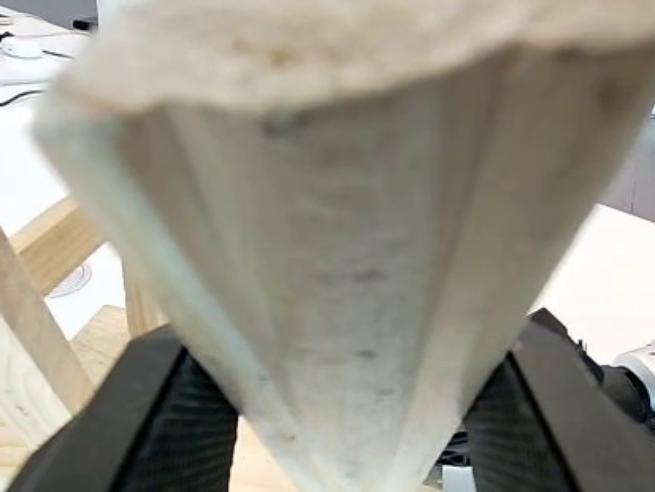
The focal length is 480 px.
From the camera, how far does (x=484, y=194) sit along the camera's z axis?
4.4 cm

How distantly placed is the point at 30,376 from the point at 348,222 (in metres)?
0.156

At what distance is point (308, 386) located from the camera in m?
0.067

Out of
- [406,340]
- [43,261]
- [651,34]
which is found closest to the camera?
[651,34]

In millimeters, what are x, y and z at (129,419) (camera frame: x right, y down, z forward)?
(-25, 22, 60)

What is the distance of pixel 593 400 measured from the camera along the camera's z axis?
0.060m

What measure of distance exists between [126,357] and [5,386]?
0.125 meters

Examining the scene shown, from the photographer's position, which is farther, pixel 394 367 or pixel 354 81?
pixel 394 367

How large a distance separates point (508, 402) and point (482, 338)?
0.012m

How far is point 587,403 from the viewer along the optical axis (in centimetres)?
6.0

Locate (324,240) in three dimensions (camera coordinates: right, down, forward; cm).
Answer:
(0.0, 0.0, 4.7)

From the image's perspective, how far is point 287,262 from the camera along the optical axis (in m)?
0.050

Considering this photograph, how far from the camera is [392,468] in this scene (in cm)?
9.3

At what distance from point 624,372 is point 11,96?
799mm

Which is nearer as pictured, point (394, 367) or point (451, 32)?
point (451, 32)

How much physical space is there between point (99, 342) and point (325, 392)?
0.260m

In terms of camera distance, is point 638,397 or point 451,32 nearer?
point 451,32

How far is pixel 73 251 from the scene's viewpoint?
170 mm

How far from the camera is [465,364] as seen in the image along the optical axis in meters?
0.065

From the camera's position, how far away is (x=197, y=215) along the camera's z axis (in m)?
0.047

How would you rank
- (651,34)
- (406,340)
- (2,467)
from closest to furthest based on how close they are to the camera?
1. (651,34)
2. (406,340)
3. (2,467)

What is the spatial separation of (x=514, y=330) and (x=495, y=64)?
0.037 m

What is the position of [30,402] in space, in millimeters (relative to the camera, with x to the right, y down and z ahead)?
(-104, 55, 168)
